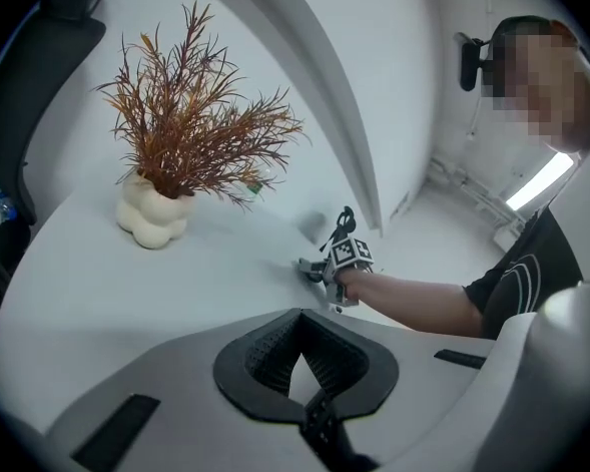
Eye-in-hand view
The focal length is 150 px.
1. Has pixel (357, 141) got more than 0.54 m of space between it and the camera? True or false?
true
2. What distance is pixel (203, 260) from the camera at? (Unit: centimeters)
Pixel (203, 260) sits about 22.2 cm away.
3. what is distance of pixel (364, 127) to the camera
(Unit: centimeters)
69.6 cm or so.
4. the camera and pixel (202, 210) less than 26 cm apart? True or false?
false
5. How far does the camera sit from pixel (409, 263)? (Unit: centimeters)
Roughly 251.2 cm from the viewpoint.
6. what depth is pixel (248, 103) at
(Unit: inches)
That's 18.8 in.
